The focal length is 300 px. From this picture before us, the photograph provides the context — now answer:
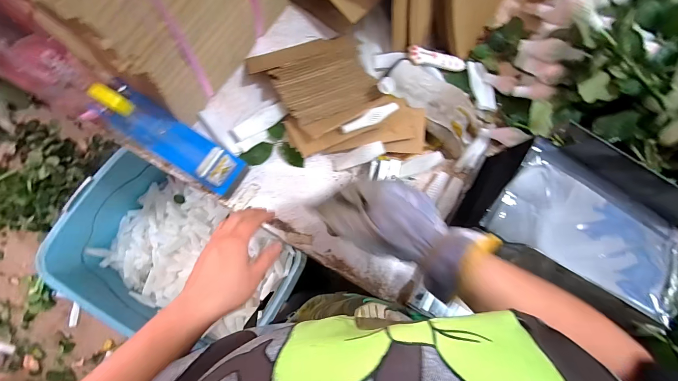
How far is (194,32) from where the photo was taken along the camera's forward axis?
37.1 cm

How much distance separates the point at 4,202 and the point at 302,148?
1623 mm

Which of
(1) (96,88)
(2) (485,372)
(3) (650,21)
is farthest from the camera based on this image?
(3) (650,21)

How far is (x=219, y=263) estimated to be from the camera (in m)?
0.312

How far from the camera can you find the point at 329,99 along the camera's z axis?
466 mm

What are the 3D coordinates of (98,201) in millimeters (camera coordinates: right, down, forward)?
(-783, 36, 989)

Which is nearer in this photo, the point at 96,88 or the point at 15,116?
the point at 96,88

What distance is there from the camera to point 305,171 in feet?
1.651

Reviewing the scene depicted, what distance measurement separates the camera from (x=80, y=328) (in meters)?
1.230

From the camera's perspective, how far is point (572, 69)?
18.34 inches

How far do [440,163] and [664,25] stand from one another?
14.63 inches

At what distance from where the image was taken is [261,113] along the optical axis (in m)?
0.475

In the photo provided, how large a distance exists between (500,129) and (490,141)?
0.079 ft

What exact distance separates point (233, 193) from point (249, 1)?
0.280 metres

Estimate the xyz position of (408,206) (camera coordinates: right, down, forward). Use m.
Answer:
(0.067, 0.016, 0.294)

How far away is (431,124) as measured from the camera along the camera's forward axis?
1.615 feet

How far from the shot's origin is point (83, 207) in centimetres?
95.4

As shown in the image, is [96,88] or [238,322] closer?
[96,88]

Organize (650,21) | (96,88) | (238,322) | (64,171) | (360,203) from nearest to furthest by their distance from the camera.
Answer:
(360,203)
(96,88)
(650,21)
(238,322)
(64,171)

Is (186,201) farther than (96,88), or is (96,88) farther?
(186,201)

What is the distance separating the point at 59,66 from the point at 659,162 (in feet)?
2.801

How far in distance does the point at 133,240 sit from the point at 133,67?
3.043 ft

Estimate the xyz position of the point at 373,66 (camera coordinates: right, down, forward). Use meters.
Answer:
(0.060, -0.215, 0.523)
